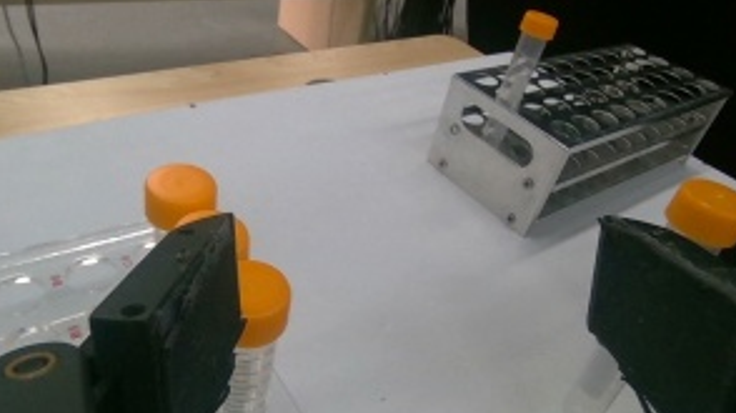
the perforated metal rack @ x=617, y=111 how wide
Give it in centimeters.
11.0
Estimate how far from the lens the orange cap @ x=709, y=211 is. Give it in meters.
0.154
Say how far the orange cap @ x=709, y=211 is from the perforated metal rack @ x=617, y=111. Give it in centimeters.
25.2
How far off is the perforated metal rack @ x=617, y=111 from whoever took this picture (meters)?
0.378
